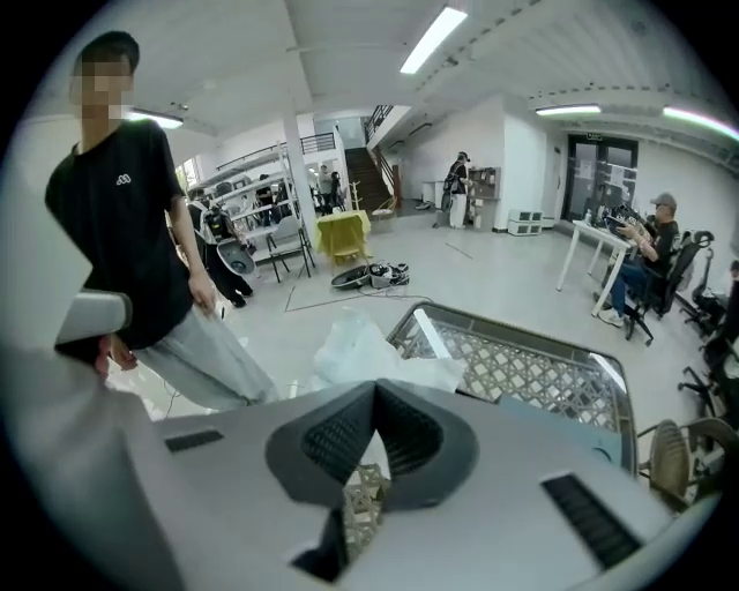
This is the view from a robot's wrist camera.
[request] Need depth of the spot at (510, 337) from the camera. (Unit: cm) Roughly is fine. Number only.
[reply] 36
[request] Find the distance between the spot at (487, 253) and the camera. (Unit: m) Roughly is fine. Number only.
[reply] 2.28
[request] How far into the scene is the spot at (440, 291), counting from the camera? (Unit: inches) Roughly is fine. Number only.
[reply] 65
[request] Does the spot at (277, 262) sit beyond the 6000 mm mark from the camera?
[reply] No
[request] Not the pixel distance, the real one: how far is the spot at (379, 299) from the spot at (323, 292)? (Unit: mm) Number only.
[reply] 659
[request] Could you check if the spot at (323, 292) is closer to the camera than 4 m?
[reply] Yes
